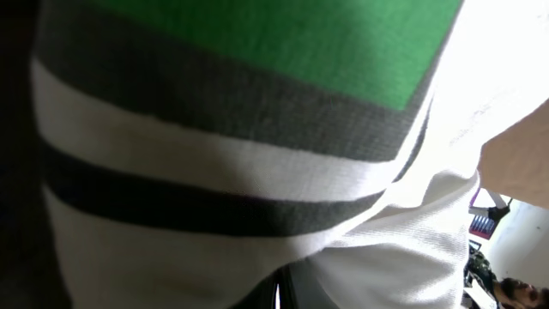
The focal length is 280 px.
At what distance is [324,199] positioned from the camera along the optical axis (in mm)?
75

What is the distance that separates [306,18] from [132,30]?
0.033 m

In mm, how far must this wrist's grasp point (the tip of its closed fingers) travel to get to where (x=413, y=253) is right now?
57

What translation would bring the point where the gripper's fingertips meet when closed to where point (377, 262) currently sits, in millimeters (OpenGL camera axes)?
(40, -8, -14)

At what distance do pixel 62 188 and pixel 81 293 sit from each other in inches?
1.27

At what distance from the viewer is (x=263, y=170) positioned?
2.60 inches

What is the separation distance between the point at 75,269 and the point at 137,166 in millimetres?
38

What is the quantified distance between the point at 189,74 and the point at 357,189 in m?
0.053

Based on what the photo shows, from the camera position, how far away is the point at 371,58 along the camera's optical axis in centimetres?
6.2

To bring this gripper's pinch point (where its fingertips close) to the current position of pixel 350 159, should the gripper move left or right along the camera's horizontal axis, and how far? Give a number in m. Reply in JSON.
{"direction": "right", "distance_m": 0.020}

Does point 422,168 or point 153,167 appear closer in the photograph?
point 153,167

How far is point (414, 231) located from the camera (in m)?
0.111

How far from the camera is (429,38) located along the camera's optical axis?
0.068m

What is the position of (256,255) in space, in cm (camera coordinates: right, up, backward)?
(-0.6, -2.8, -7.7)

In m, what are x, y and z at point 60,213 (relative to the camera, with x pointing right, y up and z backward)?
(-0.053, -0.014, -0.067)

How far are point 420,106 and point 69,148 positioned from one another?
0.287 ft

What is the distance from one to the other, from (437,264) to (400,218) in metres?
0.026

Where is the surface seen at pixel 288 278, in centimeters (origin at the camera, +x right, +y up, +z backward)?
(0.3, -3.0, -6.8)

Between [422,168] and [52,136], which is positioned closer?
[52,136]

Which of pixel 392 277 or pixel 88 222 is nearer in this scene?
pixel 88 222

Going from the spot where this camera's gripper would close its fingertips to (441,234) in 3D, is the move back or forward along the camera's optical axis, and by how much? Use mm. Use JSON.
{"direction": "forward", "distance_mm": 19}

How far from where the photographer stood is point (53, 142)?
0.061 m

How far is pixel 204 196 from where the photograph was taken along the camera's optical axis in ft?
0.217

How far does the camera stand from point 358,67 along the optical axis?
2.44 inches

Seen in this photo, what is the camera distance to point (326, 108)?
64 mm
